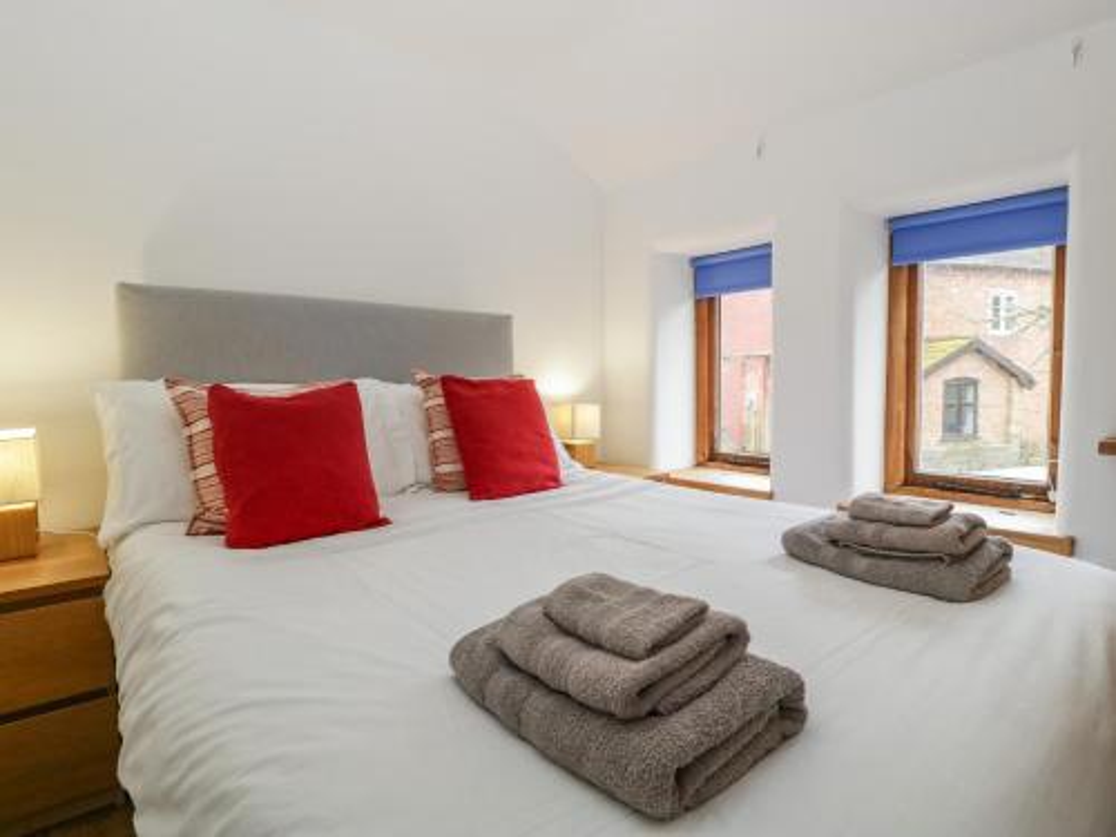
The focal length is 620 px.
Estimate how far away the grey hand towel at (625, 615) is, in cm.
77.8
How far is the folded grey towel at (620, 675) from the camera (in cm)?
70.7
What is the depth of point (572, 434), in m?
3.12
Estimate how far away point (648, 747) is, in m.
0.65
